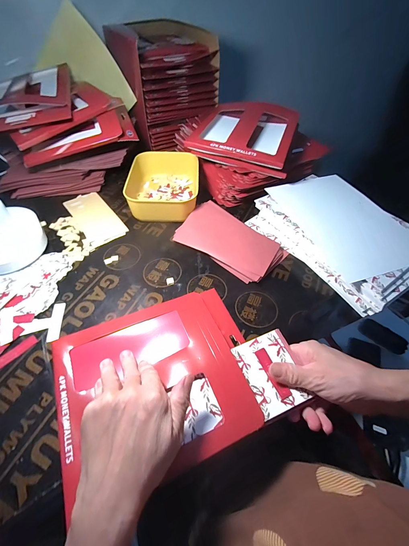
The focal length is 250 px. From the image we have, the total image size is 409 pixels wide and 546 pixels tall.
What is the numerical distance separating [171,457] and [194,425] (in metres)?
0.053

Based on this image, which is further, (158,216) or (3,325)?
(158,216)

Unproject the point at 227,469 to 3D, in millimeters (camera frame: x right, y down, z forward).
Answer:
(34, 291, 374)

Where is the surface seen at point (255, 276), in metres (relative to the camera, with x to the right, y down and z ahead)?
(0.082, 0.005, 0.404)

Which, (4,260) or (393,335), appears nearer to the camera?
(4,260)

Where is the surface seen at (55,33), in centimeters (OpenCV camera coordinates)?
(-34.4, -55.2, 58.3)

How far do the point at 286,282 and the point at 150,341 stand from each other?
0.234m

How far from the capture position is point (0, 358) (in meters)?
0.325

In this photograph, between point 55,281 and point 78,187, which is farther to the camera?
point 78,187

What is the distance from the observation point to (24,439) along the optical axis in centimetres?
27.0

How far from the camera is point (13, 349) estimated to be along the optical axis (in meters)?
0.333

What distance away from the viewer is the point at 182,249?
457mm

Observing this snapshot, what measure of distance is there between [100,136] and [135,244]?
0.275 metres

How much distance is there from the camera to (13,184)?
0.548 meters

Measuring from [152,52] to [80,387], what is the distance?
2.360 feet

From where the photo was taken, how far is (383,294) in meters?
0.358

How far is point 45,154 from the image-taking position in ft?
1.792

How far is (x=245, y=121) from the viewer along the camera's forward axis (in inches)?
21.49

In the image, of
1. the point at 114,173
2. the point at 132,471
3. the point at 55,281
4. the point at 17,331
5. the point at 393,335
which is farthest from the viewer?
the point at 393,335

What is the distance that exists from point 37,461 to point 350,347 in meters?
0.739

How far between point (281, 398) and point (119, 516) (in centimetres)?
18.5

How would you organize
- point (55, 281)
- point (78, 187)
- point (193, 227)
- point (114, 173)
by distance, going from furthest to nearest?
point (114, 173) > point (78, 187) > point (193, 227) > point (55, 281)

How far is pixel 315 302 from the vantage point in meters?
0.401
